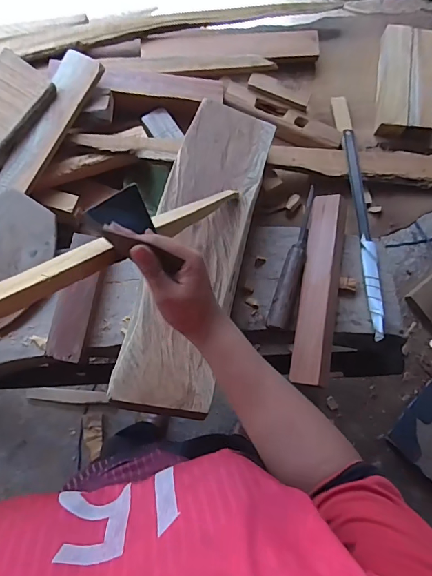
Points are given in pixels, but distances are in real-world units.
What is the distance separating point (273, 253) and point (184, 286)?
305mm

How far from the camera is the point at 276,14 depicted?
2.508ft

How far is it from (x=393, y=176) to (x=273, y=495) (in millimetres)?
630

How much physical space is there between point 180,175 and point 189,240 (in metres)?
0.100

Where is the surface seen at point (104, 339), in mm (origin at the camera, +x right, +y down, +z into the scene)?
(-163, 75, 586)

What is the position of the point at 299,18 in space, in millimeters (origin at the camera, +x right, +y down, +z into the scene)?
(154, -497, 781)

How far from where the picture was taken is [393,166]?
72.8 cm

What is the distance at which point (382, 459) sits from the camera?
1.296m

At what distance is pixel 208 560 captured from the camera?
0.211 metres

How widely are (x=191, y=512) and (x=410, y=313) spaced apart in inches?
53.50

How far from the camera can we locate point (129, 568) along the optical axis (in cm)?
21.6

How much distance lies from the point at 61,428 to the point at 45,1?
5.850 ft

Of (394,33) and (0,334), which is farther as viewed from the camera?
(394,33)

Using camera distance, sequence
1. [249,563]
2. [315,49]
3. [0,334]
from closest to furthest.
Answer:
[249,563] → [0,334] → [315,49]

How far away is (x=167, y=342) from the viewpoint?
0.524 metres

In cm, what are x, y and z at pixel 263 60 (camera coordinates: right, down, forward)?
(8.1, -38.9, 71.9)

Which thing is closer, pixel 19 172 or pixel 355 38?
pixel 19 172

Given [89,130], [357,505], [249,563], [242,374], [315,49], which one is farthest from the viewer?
[315,49]

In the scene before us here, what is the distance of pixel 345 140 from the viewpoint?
71.9 cm

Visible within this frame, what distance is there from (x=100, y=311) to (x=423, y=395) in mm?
1196

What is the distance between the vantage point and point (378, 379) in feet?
4.488

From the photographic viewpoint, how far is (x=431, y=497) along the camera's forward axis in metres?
1.247

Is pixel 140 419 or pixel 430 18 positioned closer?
pixel 430 18
